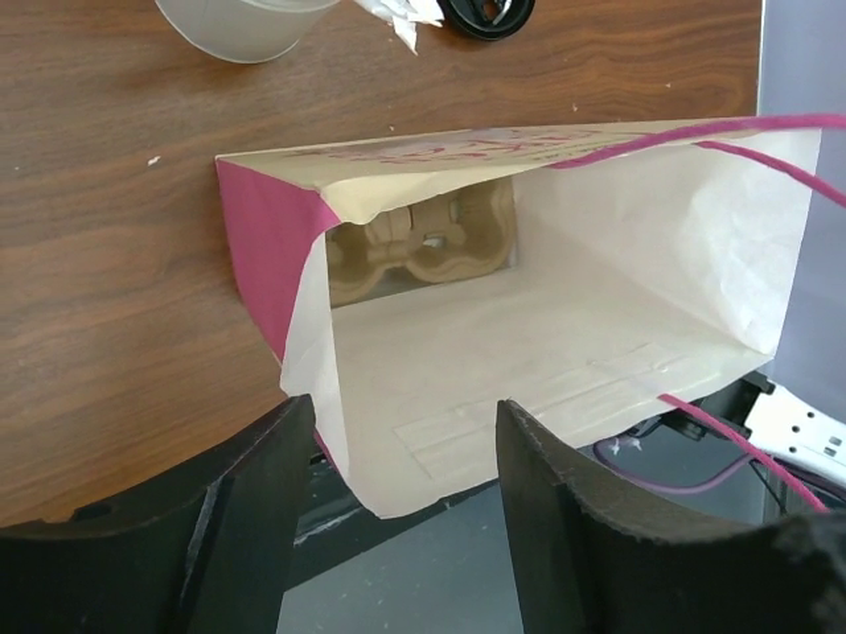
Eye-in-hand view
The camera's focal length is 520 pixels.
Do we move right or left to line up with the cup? From what I can see, left.
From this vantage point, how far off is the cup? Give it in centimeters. Its depth is about 28.0 cm.
